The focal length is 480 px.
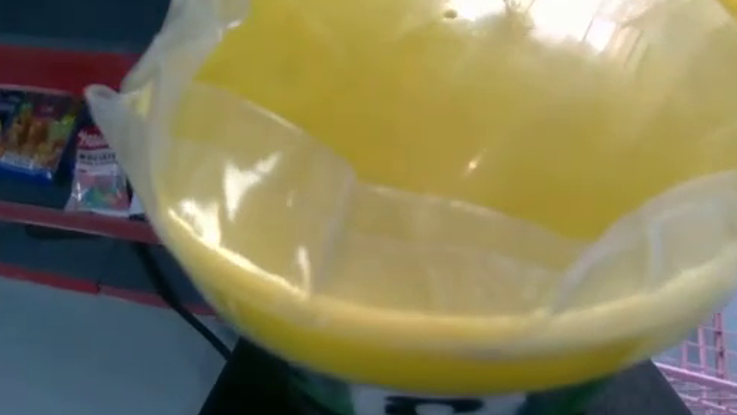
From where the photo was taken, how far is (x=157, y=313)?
127.3 cm

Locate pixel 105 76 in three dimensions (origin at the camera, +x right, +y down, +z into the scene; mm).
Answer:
(-224, -112, 420)

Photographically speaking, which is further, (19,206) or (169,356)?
(169,356)

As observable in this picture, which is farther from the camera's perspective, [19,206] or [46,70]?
[19,206]

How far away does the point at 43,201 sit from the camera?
2.912 ft

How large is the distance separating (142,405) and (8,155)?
0.66 meters

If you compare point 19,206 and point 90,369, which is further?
point 90,369

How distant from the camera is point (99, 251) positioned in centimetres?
130.7

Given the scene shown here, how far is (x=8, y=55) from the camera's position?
43.9 centimetres

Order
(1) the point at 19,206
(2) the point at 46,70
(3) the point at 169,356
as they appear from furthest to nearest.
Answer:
(3) the point at 169,356 → (1) the point at 19,206 → (2) the point at 46,70

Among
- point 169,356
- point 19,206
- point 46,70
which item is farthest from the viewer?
point 169,356

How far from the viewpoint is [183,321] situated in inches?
49.25

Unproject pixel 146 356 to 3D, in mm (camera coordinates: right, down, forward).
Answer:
(-567, 383, 1239)

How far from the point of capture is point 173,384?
3.931 feet

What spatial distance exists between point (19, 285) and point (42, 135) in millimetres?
716

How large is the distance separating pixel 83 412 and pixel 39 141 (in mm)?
724

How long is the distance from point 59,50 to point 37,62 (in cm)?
3.3

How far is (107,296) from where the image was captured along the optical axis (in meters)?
1.29

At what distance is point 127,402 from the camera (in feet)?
3.96

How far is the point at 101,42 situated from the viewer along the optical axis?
0.41 m

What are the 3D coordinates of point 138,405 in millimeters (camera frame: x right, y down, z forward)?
(-573, 493, 1199)

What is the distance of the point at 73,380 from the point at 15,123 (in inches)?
27.44

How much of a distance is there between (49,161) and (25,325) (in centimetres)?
72.1
